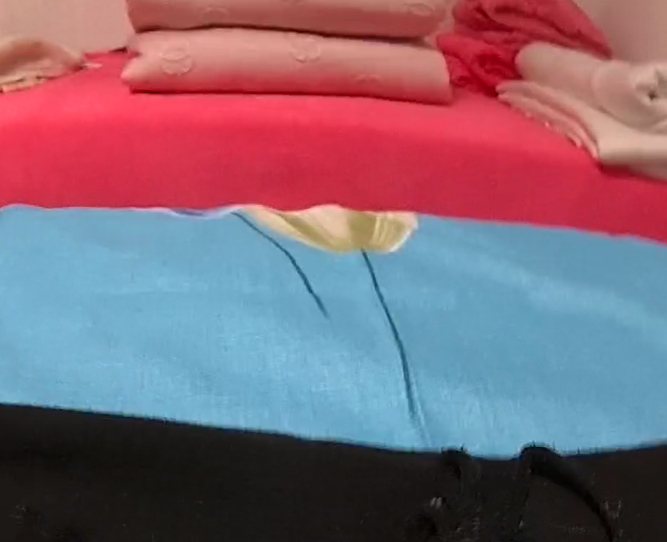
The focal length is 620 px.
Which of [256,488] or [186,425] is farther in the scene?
[186,425]

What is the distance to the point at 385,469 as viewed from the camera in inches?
6.69

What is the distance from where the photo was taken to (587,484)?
169mm

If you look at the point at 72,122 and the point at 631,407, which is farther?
the point at 72,122

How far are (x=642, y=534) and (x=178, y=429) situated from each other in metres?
0.144

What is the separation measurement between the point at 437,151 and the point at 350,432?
652 millimetres

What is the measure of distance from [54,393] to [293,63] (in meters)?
0.739

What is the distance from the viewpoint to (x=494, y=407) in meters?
0.222

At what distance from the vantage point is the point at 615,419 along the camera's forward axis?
0.728 feet

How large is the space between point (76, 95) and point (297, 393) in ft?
2.546

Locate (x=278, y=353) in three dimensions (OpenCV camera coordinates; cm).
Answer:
(-2.2, 3.2, 24.4)

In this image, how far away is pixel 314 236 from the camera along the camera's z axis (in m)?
0.348

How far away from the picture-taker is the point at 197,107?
2.592ft

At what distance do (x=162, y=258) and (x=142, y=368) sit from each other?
0.315ft

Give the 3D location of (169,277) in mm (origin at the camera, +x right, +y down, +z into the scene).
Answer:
(-79, 2, 295)

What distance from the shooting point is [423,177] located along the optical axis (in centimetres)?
80.9

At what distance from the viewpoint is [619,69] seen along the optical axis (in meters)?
0.846

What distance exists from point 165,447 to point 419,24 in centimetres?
88.8

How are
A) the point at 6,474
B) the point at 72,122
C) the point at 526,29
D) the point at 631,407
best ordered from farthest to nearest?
the point at 526,29 > the point at 72,122 > the point at 631,407 > the point at 6,474

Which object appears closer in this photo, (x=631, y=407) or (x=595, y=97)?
(x=631, y=407)

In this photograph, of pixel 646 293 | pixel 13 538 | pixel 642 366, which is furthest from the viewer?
pixel 646 293

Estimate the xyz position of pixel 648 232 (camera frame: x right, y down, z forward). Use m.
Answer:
(0.473, -0.077, 0.856)

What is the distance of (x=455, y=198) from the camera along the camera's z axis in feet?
2.684
